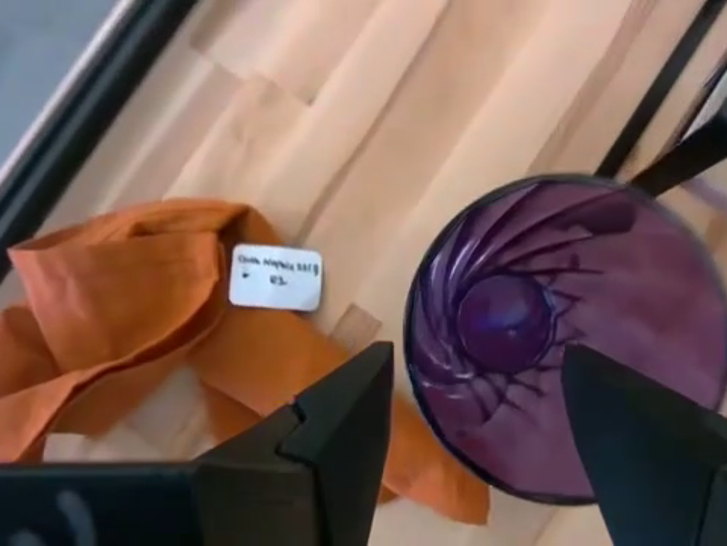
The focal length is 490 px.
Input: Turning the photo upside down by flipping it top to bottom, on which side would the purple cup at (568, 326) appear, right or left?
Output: right
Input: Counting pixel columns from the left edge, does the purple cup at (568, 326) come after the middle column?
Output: yes
